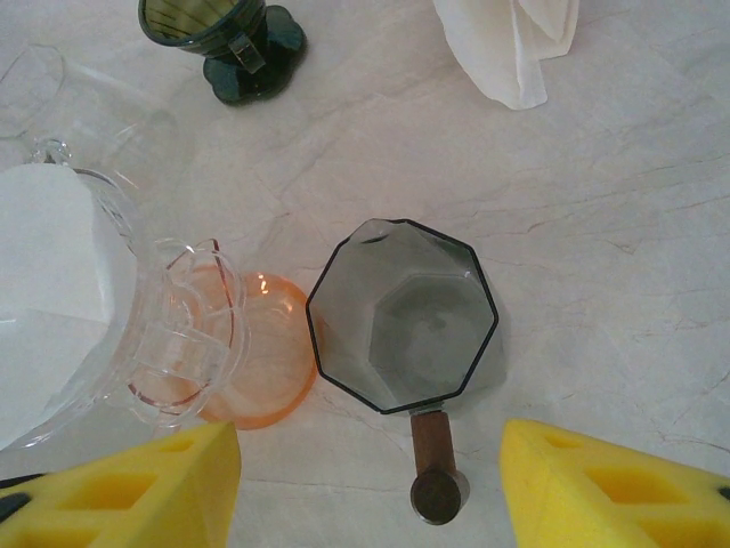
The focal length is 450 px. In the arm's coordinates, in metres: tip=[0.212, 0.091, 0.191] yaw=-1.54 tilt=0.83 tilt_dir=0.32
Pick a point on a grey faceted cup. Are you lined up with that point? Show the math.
Grey faceted cup: at (402, 314)
Spot straight below the gripper: (442, 435)
Error right in the picture ≈ -0.012 m
Error up in the picture ≈ 0.050 m
Picture right, in the arm's axes = (cos(yaw), sin(yaw)) = (cos(-1.54), sin(-1.54)) = (0.031, -1.000)
Picture up, in the arm's axes = (-sin(yaw), cos(yaw)) = (1.000, 0.031)
Move = error right × picture right + error up × picture up = -0.012 × (0.031, -1.000) + 0.050 × (1.000, 0.031) = (0.050, 0.014) m
Goal = tip + move = (0.212, 0.091) + (0.050, 0.014) = (0.262, 0.105) m
Length of the move = √(0.050² + 0.014²) = 0.052 m
Lined up (within 0.02 m)? 0.052 ≥ 0.02, so no
